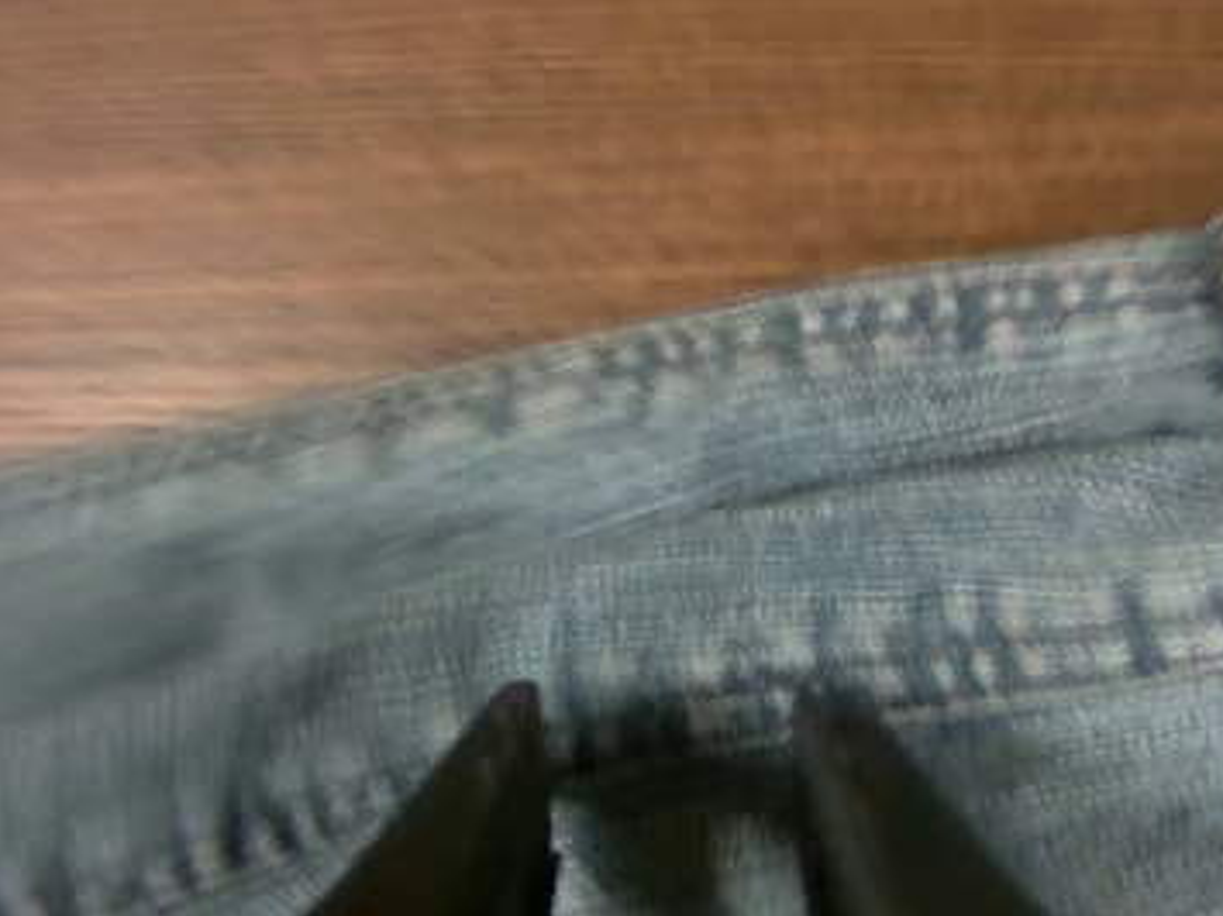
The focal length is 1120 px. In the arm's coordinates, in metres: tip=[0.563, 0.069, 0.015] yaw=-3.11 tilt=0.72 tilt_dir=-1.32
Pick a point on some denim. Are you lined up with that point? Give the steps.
Denim: at (32, 707)
Going straight down, the gripper lands at: (728, 723)
Offset right in the image ≈ -0.082 m
Offset up in the image ≈ 0.000 m
Image right, in the arm's axes = (cos(yaw), sin(yaw)) = (cos(-3.11), sin(-3.11)) = (-1.000, -0.032)
Image up, in the arm's axes = (-sin(yaw), cos(yaw)) = (0.032, -1.000)
Move = offset right × image right + offset up × image up = -0.082 × (-1.000, -0.032) + 0.000 × (0.032, -1.000) = (0.082, 0.003) m
Goal = tip + move = (0.563, 0.069) + (0.082, 0.003) = (0.645, 0.072) m
Length of the move = √(0.082² + 0.003²) = 0.082 m
Lined up (within 0.02 m)? 0.082 ≥ 0.02, so no
